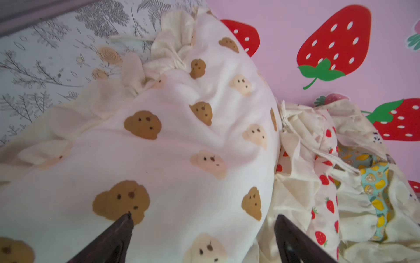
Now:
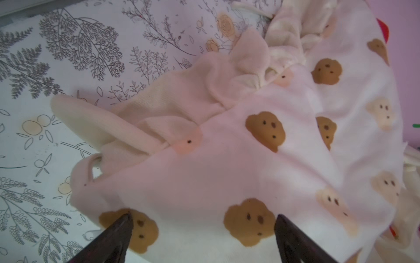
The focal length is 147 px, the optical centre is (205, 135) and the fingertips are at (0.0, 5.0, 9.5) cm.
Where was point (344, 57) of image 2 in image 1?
[205, 55]
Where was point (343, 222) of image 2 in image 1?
[213, 171]
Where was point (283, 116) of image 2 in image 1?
[157, 110]
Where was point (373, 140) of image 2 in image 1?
[240, 105]
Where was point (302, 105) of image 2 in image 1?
[173, 97]
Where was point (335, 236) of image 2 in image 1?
[204, 184]
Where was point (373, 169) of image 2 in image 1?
[244, 126]
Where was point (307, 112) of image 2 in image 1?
[178, 101]
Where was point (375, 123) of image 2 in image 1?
[239, 94]
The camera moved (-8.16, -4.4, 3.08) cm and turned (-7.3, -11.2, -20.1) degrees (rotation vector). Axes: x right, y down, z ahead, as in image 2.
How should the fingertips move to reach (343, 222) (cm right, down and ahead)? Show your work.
In image 1: (213, 171)
Lens distortion: small
Without the rotation = (213, 171) rotated by (7.3, 11.2, 20.1) degrees = (232, 158)
Disparity in x = 232 - 343 = -111 px
Pixels from centre = 232 - 205 = 27 px
Depth = (focal length * move right - pixels from centre * move ahead) / disparity = (147 * (-8.16) - 27 * 3.08) / (-111) = (-1199.52 - 83.16) / (-111) = -1282.68 / (-111) = 11.6 cm
Right of the camera ≈ 11.0 cm
Down from the camera ≈ 6.5 cm
From the fingertips = (right, down, depth) - fingertips = (11.0, 6.5, 11.6) - (0.0, 5.0, 9.5) = (11.0, 1.5, 2.1) cm
Would closing now pinch that exact spot? no
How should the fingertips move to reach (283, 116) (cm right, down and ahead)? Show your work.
In image 1: (157, 110)
Lens distortion: small
Without the rotation = (157, 110) rotated by (7.3, 11.2, 20.1) degrees = (200, 82)
Disparity in x = 200 - 283 = -83 px
Pixels from centre = 200 - 205 = -5 px
Depth = (focal length * move right - pixels from centre * move ahead) / disparity = (147 * (-8.16) - (-5) * 3.08) / (-83) = (-1199.52 - (-15.4)) / (-83) = -1184.12 / (-83) = 14.3 cm
Right of the camera = (x - centre x) * depth / focal length = (283 - 205) * 14.3 / 147 = 7.6 cm
Down from the camera = (y - centre y) * depth / focal length = (116 - 135) * 14.3 / 147 = -1.8 cm
From the fingertips = (right, down, depth) - fingertips = (7.6, -1.8, 14.3) - (0.0, 5.0, 9.5) = (7.6, -6.8, 4.8) cm
Would closing now pinch that exact spot? no
